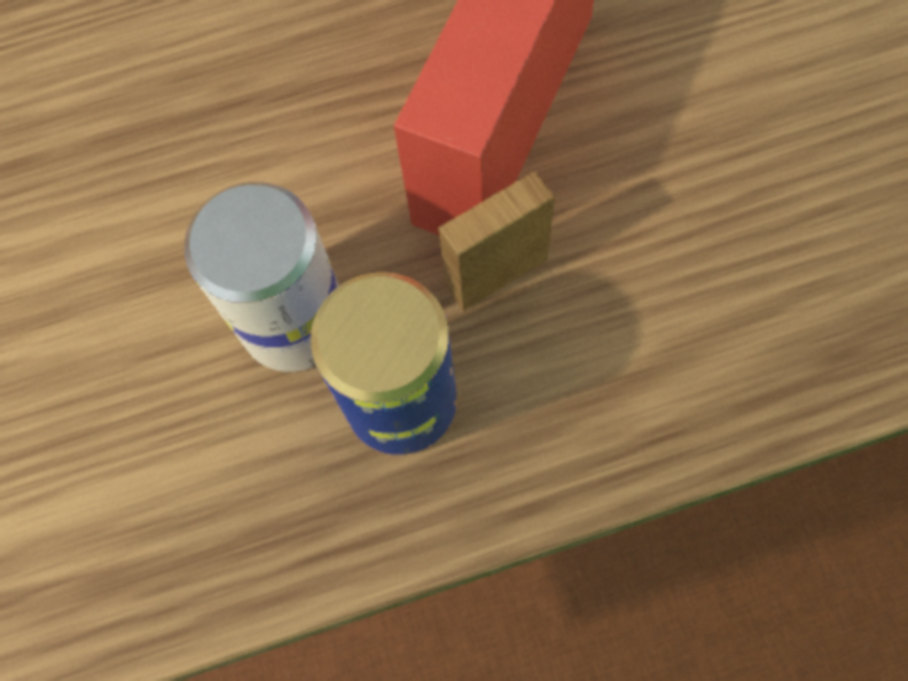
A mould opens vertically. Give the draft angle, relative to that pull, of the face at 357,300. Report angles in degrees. 90
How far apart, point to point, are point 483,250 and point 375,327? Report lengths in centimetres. 9.5
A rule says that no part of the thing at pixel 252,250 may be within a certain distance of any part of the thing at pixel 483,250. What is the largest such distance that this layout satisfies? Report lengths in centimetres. 6.2
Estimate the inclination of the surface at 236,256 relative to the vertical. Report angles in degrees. 90
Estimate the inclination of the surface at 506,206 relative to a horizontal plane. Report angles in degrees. 0
